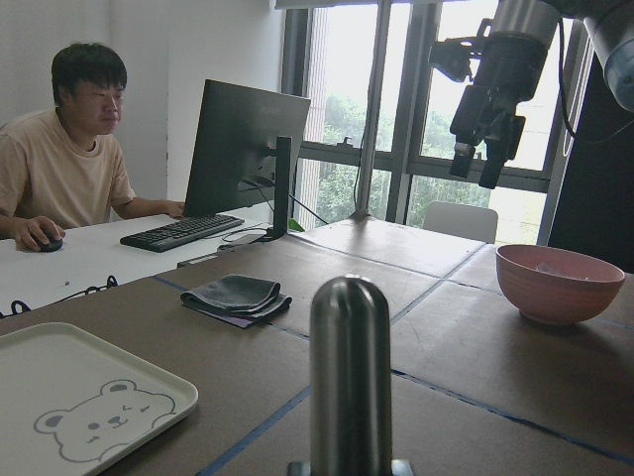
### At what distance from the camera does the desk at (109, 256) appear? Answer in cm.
121 cm

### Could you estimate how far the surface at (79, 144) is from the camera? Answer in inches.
62 in

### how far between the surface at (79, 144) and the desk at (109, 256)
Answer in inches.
23 in

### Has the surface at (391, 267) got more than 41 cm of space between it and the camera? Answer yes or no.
yes

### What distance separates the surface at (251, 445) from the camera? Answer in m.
0.42 m

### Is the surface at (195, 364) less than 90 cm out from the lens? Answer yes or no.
yes

